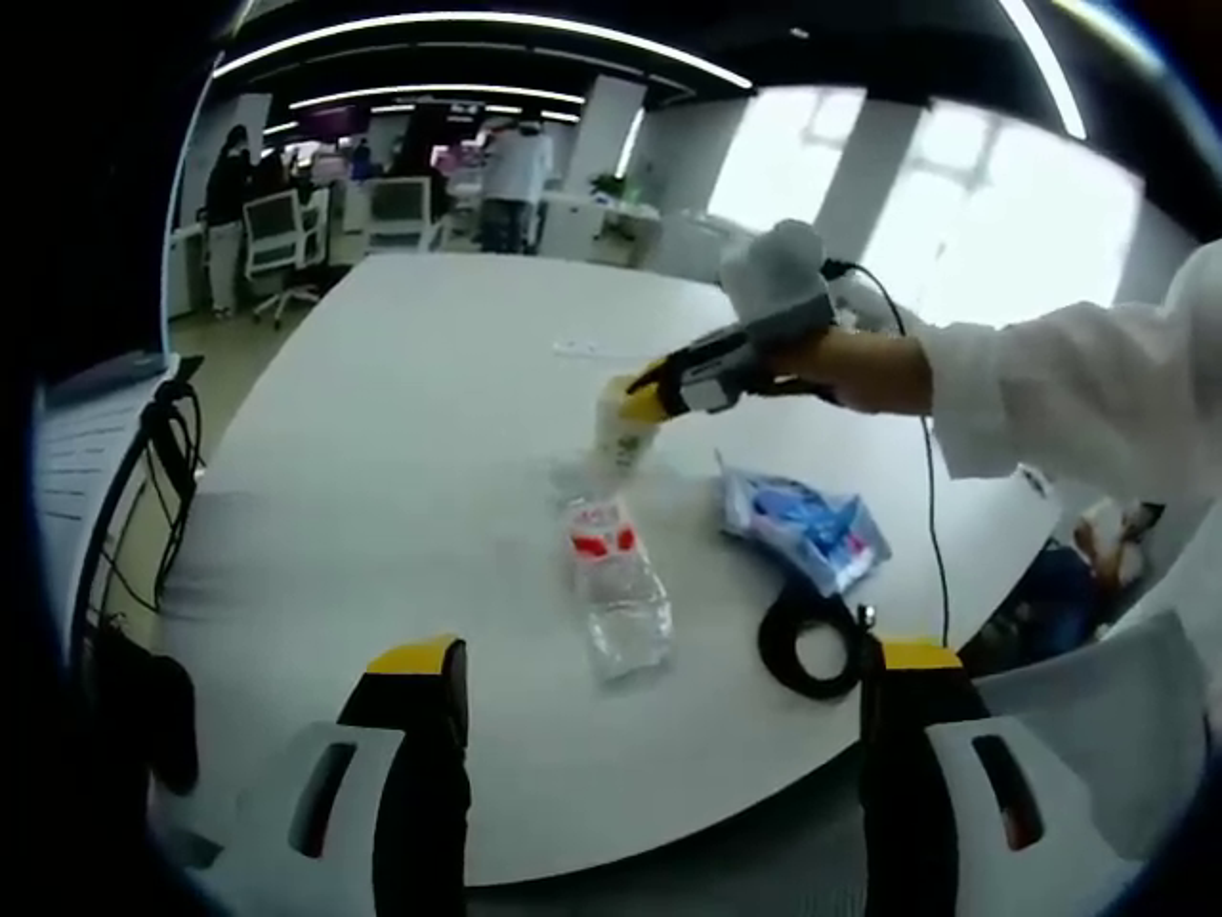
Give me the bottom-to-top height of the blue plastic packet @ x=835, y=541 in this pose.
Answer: 5.8 centimeters
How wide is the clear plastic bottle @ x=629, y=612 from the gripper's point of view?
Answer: 5.3 centimeters
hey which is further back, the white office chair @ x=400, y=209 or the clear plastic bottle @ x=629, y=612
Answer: the white office chair
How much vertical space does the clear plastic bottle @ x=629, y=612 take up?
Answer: 5.7 centimeters
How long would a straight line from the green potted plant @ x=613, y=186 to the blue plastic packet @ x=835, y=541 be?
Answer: 369.5 centimeters
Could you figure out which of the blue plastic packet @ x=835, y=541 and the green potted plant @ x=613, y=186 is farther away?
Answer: the green potted plant
